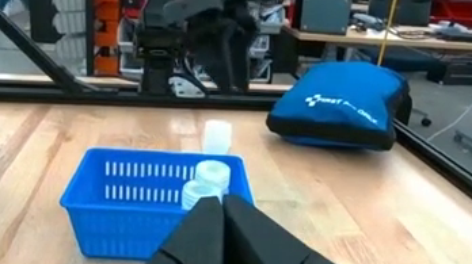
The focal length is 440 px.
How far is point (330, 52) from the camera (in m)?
2.419
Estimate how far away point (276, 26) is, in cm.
220.3
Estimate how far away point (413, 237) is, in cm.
42.0
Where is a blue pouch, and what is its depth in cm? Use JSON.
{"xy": [334, 113], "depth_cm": 57.4}
